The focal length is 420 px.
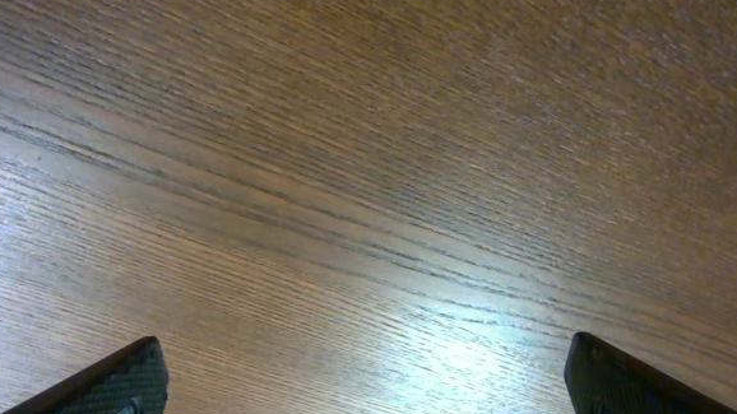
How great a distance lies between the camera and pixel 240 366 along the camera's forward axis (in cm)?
17.3

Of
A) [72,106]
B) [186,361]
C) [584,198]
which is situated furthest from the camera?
[186,361]

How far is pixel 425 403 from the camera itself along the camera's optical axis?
0.612 ft

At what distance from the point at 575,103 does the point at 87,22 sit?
15.2 cm

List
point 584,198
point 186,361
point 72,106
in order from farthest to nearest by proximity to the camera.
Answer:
point 186,361, point 584,198, point 72,106

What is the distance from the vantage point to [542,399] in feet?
0.622

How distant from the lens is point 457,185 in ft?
0.476

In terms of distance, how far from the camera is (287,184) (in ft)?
0.466

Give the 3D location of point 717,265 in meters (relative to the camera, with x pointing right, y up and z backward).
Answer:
(0.141, -0.024, -0.164)

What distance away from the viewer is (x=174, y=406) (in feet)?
0.590

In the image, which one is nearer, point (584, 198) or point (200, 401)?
point (584, 198)

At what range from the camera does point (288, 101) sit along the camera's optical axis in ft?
0.430

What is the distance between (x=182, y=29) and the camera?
122 millimetres

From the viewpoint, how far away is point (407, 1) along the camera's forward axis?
0.122 m

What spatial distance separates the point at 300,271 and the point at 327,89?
68mm

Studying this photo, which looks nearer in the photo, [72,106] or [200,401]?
[72,106]

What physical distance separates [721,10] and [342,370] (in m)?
0.184

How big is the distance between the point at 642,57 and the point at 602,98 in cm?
1.6

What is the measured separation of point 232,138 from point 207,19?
3.5 cm

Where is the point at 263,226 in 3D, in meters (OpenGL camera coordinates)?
(-0.037, -0.007, -0.148)

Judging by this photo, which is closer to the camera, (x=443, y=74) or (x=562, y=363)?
(x=443, y=74)

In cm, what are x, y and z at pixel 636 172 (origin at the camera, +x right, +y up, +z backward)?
(9.6, 1.2, -14.7)

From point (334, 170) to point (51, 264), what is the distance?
0.110 metres
